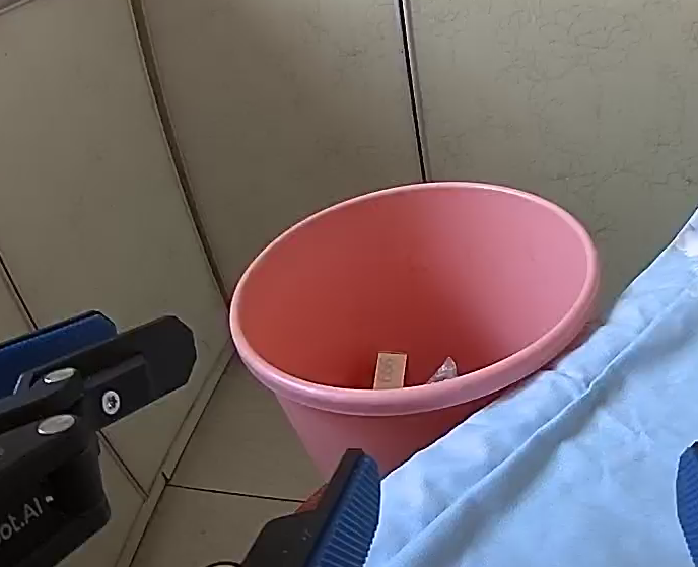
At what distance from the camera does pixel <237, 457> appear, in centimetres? The depth is 93.6 centimetres.
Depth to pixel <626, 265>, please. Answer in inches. Estimated at 32.4 inches.
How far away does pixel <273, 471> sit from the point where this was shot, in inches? It's roughly 35.3 inches from the lens.
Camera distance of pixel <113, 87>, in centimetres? Roughly 77.9 centimetres.
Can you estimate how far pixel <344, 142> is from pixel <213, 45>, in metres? That's roughly 0.232 metres.
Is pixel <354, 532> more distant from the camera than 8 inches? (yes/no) No.
